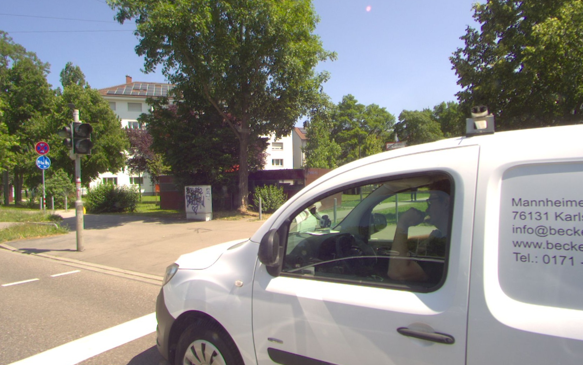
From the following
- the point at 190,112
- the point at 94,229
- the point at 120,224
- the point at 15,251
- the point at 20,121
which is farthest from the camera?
the point at 20,121

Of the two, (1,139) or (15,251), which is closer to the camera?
(15,251)

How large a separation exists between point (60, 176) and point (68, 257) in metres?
21.2

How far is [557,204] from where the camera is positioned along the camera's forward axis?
1.45 metres

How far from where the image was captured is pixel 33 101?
31.9 m

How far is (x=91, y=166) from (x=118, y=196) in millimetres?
14278

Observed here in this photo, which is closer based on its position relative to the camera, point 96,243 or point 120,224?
point 96,243

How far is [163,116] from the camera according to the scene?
16.1m

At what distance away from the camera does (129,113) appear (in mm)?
50298

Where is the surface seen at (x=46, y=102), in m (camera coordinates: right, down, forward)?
(-24.09, -7.54, 32.91)

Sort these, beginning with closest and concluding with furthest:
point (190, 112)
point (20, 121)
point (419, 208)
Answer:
point (419, 208) < point (190, 112) < point (20, 121)

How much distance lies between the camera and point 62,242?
31.1 ft

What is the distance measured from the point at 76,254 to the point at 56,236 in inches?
125

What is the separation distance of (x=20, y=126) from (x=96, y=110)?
9.93 meters

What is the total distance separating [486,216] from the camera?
1.50 m

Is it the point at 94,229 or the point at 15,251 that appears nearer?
the point at 15,251

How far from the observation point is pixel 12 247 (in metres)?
8.82

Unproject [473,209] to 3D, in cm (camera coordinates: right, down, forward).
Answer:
(78, 11, 153)

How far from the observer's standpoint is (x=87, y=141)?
8.15m

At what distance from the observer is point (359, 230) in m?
3.32

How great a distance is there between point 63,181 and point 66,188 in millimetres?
712

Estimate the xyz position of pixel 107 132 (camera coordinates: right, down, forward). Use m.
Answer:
(-16.01, -4.18, 29.31)

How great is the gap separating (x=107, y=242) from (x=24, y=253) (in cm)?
185
